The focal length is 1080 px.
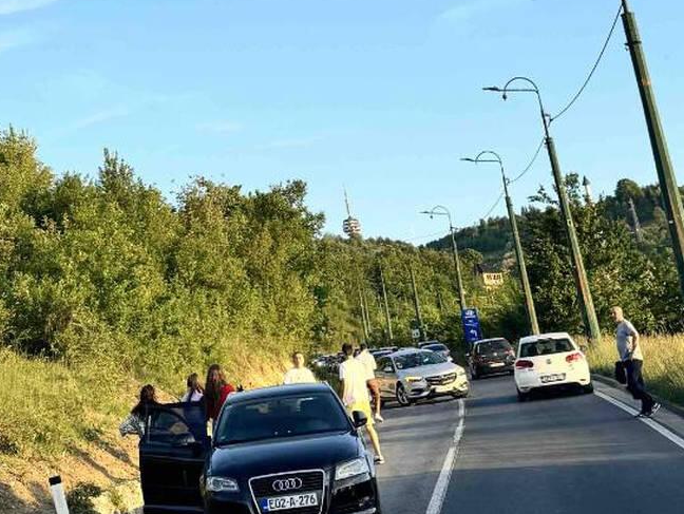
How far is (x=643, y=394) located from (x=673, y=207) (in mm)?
3952

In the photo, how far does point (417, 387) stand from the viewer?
106 feet

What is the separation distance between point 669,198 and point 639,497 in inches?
431

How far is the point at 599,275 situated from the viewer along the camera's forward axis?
50330 mm

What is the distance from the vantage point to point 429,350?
3437 centimetres

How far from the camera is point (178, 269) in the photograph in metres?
38.5

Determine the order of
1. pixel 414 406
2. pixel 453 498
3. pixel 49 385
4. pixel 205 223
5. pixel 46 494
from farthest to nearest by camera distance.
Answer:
pixel 205 223
pixel 414 406
pixel 49 385
pixel 46 494
pixel 453 498

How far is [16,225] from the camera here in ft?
87.8

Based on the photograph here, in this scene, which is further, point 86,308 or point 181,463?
point 86,308

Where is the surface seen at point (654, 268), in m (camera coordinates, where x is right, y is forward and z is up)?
(16.06, 54.90, -0.59)

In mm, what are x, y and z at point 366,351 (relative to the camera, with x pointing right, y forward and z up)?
(541, 23497, -2068)

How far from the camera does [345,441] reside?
1082cm

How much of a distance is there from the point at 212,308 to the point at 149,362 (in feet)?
35.4

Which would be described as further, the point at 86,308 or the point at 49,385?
the point at 86,308

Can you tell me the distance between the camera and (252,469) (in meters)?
10.2

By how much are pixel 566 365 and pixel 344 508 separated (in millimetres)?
17134

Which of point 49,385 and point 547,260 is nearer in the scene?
point 49,385

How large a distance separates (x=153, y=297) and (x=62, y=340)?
5633mm

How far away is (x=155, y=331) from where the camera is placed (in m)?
28.5

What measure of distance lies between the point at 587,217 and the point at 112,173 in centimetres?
2274

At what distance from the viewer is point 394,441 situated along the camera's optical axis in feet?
67.3

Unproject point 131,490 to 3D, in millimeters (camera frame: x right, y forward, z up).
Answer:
(-2985, 15409, -3312)

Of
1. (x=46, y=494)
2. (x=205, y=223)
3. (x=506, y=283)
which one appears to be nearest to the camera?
(x=46, y=494)
